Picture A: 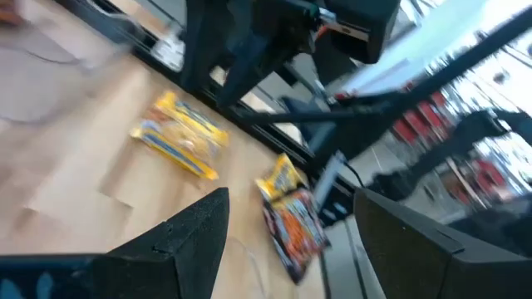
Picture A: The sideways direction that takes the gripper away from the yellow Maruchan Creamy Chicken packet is right.
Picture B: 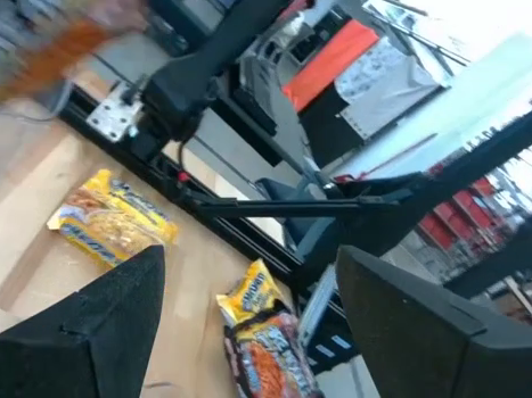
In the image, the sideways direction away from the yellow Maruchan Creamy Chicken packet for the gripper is right.
